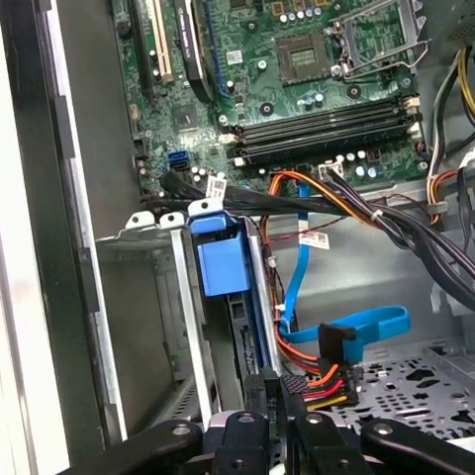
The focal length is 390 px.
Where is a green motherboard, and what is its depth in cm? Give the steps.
Position in the image: (291, 103)
Edge pixels: (127, 98), (416, 83)
Span in the image = √((416 − 127)² + (98 − 83)²) = 289 px
Real span ≈ 25.2 cm
Depth = focal length × real span / span in the image = 390 × 25.2 / 289 = 34.0 cm
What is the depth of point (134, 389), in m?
0.247
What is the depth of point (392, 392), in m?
0.271
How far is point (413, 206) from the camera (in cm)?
33.3
